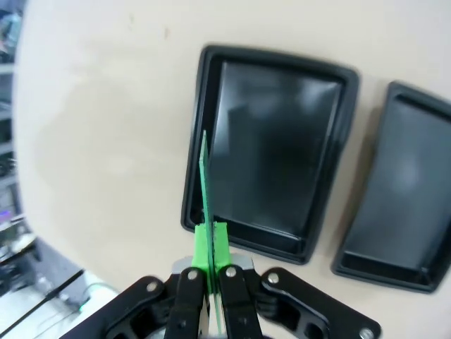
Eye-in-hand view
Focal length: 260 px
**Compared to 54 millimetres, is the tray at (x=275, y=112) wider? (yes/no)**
Yes.

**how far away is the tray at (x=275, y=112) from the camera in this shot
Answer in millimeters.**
233 millimetres.

